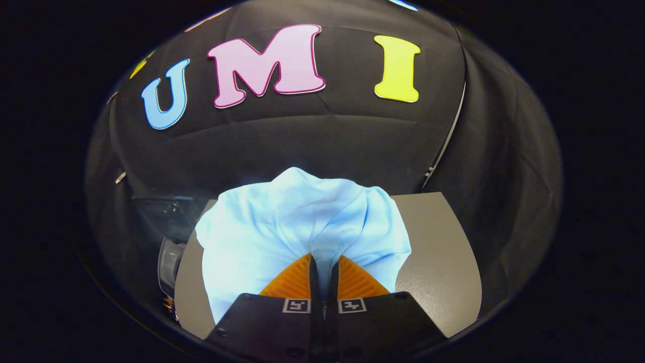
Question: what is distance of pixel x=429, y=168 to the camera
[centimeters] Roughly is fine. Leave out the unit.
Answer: 63

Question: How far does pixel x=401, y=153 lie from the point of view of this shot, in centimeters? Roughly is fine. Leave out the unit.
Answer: 57

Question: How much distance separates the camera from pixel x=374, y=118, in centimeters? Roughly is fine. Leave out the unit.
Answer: 47

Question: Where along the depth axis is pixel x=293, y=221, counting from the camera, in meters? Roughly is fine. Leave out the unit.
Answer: 0.18

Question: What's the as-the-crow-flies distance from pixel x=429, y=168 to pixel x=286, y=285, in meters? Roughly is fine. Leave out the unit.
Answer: 0.75

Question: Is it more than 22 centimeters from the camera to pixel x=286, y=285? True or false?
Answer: false

